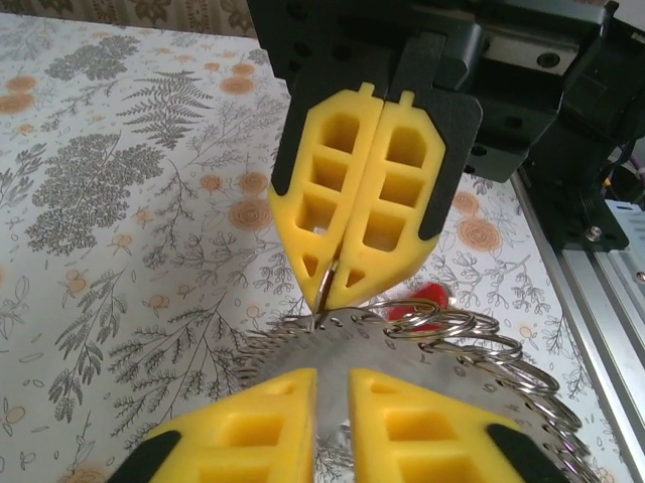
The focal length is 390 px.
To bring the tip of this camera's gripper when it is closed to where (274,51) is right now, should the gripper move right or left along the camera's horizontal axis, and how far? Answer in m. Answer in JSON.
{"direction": "left", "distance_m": 0.020}

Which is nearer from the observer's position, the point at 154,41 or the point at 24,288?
the point at 24,288

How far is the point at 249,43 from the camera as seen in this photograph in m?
0.554

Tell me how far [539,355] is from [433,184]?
0.773 ft

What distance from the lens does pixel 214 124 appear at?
0.424 metres

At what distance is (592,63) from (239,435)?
1.205 feet

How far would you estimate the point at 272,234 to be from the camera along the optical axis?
331 millimetres

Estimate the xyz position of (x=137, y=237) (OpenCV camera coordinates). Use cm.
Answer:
(-15.3, -0.3, 31.7)

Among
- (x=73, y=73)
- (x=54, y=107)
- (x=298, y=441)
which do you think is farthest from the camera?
(x=73, y=73)

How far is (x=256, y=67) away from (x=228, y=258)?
0.313 m

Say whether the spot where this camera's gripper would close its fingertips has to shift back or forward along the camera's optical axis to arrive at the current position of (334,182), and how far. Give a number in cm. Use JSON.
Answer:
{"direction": "forward", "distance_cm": 2.5}

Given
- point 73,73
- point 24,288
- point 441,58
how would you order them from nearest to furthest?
point 441,58, point 24,288, point 73,73

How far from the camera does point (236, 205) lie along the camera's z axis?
0.349 m

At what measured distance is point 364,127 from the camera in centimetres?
10.7

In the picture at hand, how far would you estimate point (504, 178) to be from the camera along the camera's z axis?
157 millimetres

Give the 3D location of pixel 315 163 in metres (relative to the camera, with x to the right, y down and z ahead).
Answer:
(-0.003, -0.023, 0.113)

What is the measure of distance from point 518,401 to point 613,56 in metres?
0.312

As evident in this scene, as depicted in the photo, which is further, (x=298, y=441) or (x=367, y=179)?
(x=367, y=179)

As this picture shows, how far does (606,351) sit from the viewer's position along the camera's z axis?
0.941 ft

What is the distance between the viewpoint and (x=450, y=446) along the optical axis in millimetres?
59

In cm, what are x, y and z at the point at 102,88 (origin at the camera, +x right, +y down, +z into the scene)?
(-25.9, -17.9, 45.1)

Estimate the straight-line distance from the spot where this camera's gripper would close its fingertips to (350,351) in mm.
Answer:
21

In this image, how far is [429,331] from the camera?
10.7 centimetres

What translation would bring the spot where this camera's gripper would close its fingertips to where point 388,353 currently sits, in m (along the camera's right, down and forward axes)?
(0.016, -0.003, 0.017)

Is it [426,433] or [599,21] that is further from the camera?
[599,21]

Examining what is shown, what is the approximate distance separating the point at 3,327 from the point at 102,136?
0.213 meters

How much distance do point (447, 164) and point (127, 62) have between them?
20.60 inches
